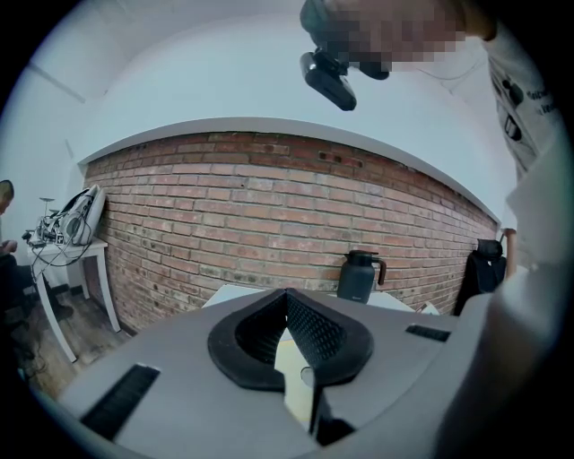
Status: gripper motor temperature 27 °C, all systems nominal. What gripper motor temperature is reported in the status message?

The reported gripper motor temperature is 27 °C.

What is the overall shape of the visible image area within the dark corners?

The visible area is rounded, with the corners of the frame fading to black.

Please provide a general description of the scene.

The photograph shows an indoor room with a red brick wall beneath a white upper wall, seen from behind a black gripper over a grey surface. A dark jug with a handle stands near the wall, and a white table holding equipment and cables is on the left. Parts of people are visible at the edges, including a blurred hand at the top.

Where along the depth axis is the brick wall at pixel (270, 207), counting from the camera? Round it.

22 in

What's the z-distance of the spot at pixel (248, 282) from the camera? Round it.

22 in

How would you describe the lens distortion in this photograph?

Strong fisheye distortion.

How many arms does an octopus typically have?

Eight arms.

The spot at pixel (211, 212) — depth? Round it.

22 in

